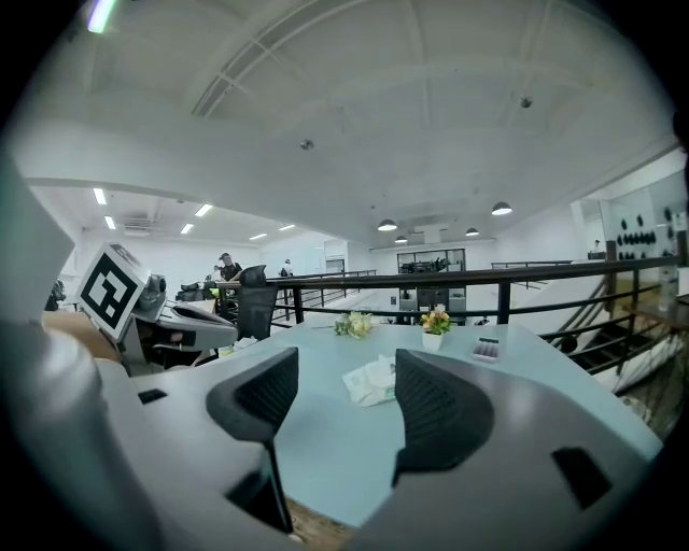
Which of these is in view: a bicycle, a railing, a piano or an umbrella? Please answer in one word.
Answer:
Railing
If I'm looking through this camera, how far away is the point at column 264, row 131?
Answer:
around 1.88 m
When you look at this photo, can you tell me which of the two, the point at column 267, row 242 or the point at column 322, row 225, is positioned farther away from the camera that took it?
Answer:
the point at column 267, row 242
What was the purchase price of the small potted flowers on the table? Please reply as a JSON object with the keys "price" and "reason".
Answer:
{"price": null, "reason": "The price cannot be determined from the photo."}
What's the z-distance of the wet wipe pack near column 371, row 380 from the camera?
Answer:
around 0.34 m
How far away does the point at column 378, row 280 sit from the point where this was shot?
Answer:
around 0.95 m
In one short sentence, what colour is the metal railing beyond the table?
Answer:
The railing is black.
